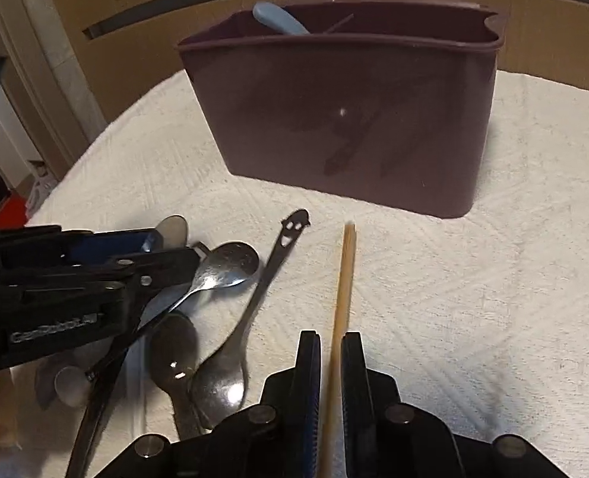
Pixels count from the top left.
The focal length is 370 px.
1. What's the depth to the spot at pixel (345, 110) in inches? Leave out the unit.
6.9
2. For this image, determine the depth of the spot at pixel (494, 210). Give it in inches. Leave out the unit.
7.5
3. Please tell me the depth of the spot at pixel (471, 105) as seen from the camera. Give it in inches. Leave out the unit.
5.5
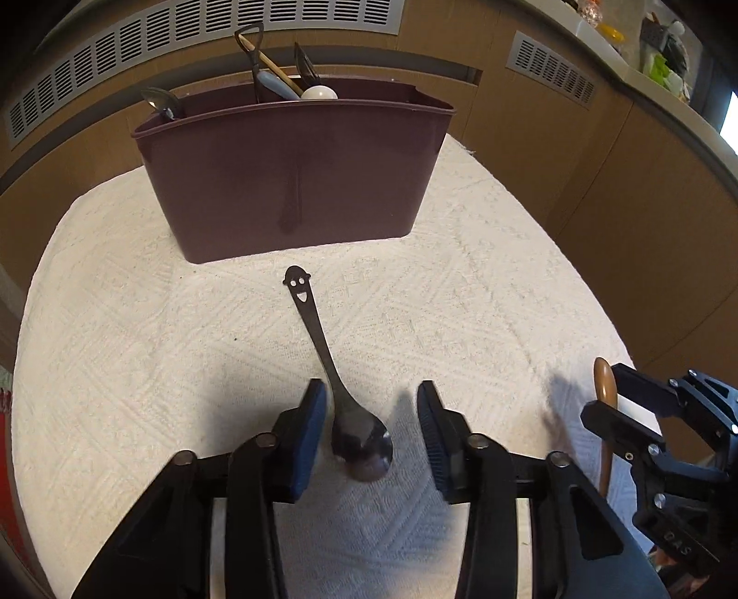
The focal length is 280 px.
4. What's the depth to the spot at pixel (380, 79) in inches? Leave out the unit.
6.5
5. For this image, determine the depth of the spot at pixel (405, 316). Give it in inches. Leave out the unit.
6.8
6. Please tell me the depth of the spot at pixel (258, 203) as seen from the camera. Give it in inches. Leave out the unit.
5.9
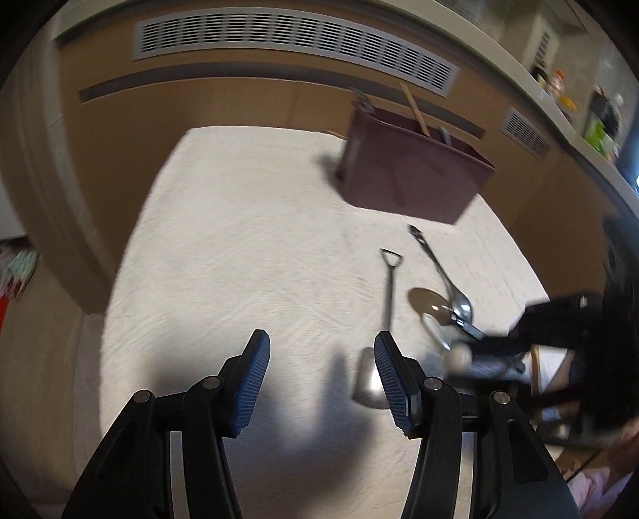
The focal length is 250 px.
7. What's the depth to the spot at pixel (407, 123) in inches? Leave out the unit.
10.4
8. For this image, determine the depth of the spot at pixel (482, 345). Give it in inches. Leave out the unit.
5.1
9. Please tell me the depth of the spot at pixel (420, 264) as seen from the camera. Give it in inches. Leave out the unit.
9.5
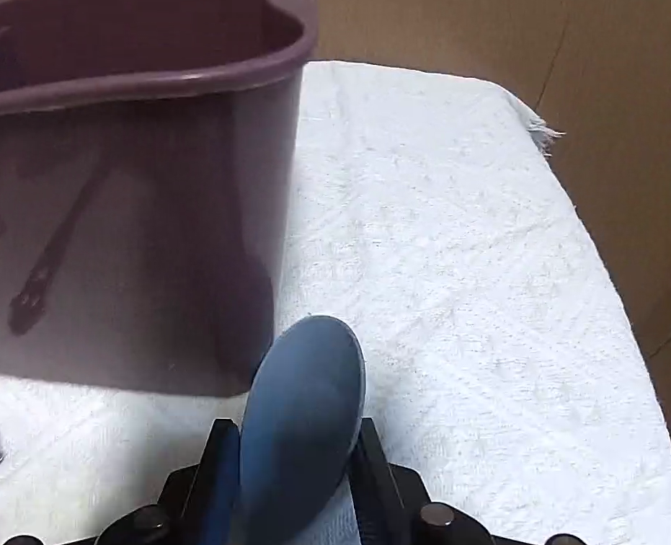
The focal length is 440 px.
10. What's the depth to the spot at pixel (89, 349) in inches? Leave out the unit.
3.9
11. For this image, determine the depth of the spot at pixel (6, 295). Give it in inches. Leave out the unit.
3.1
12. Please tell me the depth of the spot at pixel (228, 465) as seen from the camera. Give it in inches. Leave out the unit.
3.9
